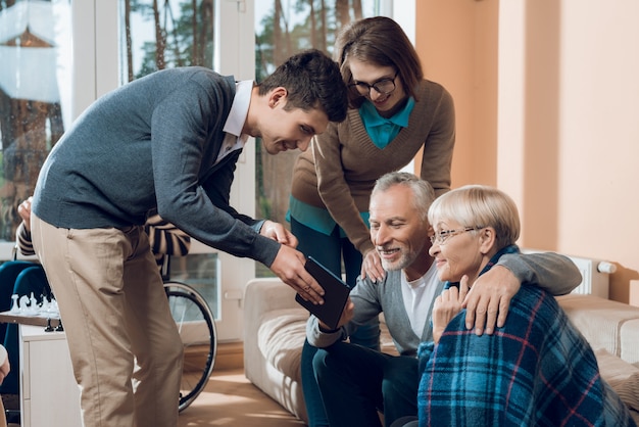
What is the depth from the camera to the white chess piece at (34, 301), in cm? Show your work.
Edge pixels: (30, 292), (37, 312)
Actual span parallel to the image plane ≈ 7.7 cm
Apparent span = √((37 - 30)² + (312 - 292)²) = 21 px
Focal length ≈ 810 px
Depth = focal length · actual span / apparent span = 810 · 7.7 / 21 = 297.0 cm
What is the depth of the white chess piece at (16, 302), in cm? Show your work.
Edge pixels: (15, 293), (15, 312)
Actual span parallel to the image plane ≈ 7.1 cm
Apparent span = 312 - 293 = 19 px
Depth = focal length · actual span / apparent span = 810 · 7.1 / 19 = 302.7 cm
